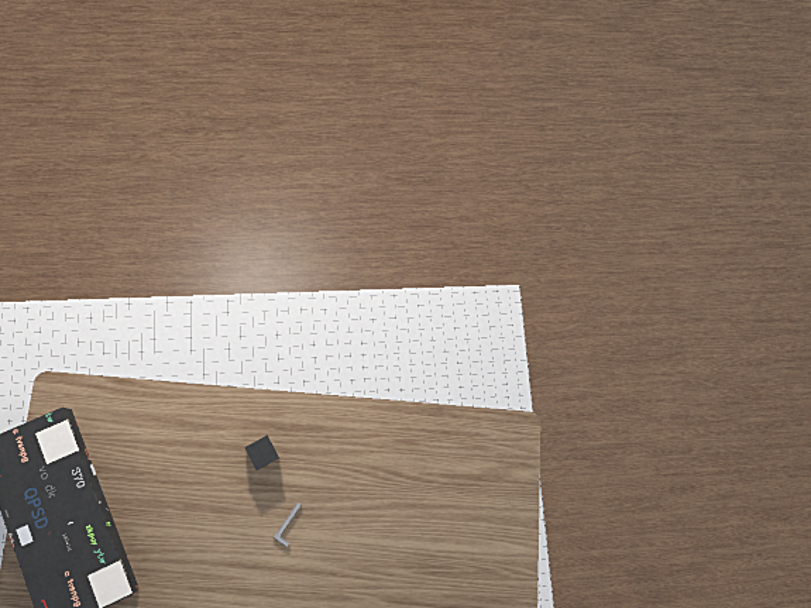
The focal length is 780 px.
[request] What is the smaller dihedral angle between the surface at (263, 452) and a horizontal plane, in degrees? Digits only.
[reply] 0
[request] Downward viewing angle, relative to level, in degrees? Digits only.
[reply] 75
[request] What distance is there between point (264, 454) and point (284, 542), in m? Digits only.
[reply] 0.117
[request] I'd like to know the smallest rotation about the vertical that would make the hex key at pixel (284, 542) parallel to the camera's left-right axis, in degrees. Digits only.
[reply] 56
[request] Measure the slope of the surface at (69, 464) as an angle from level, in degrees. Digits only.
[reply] 0
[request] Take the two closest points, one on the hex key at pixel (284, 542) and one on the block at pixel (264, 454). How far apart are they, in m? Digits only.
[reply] 0.061
